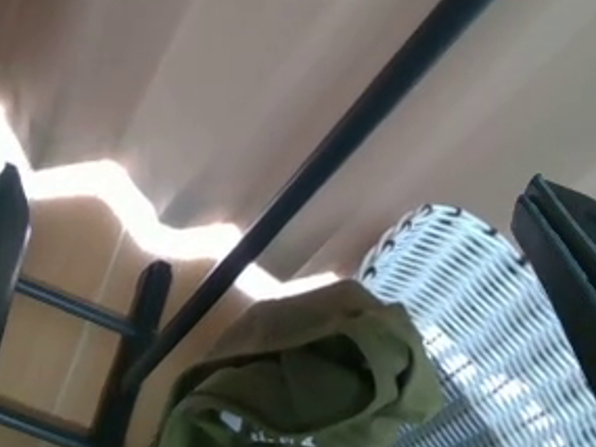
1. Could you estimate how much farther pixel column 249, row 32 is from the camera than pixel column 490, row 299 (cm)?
13.8 cm
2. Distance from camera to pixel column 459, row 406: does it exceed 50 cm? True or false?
true
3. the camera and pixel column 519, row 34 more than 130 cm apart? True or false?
false
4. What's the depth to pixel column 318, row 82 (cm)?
81.2 cm
